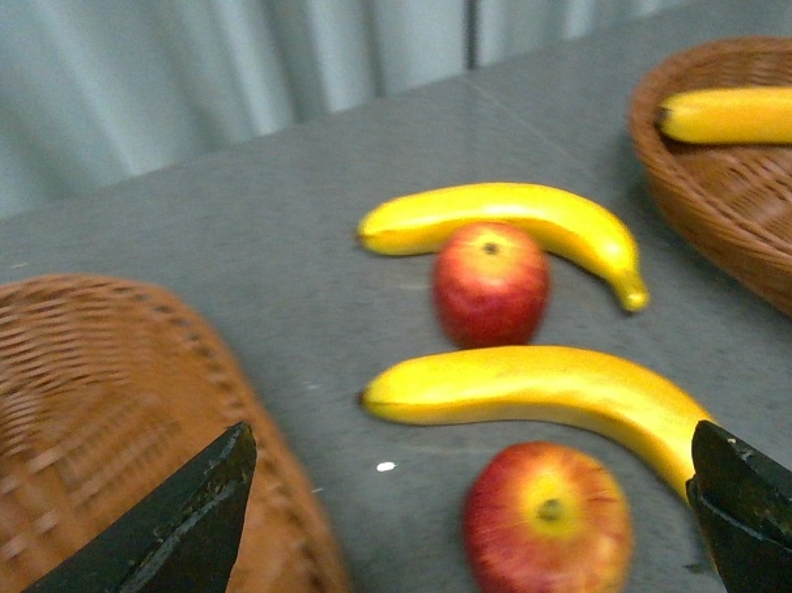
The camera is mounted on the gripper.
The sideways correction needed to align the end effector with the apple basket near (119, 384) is 0.177 m to the left.
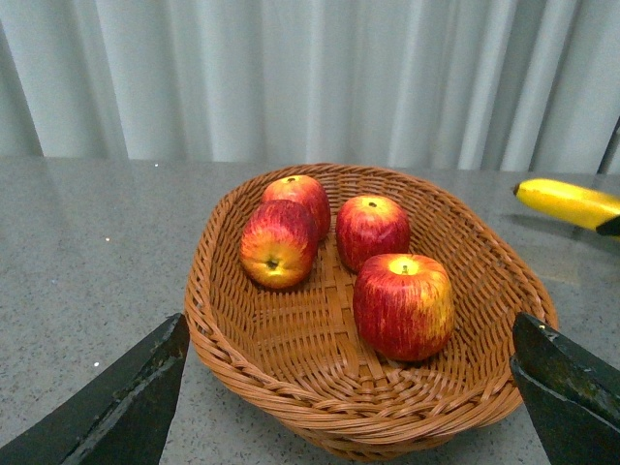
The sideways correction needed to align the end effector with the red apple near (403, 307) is 0.048 m to the right.
